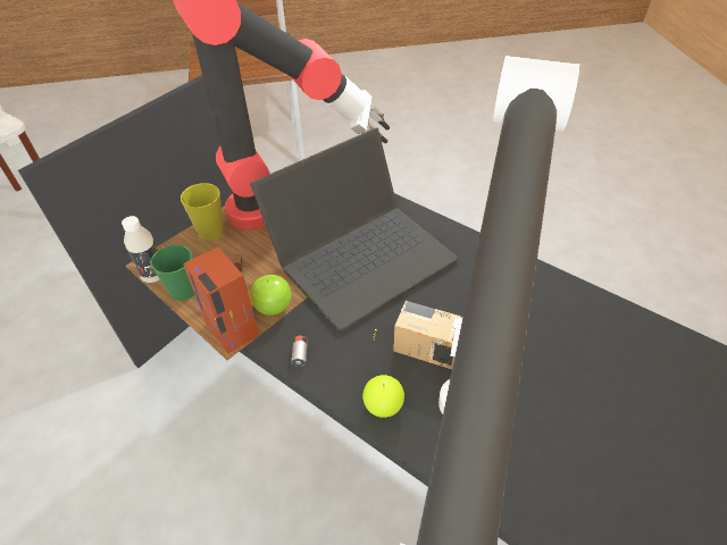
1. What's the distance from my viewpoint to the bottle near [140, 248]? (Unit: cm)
104.6
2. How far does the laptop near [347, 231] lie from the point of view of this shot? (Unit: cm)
118.7
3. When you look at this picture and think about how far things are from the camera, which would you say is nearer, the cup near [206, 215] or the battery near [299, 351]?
battery
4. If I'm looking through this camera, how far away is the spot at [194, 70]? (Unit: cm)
218.7
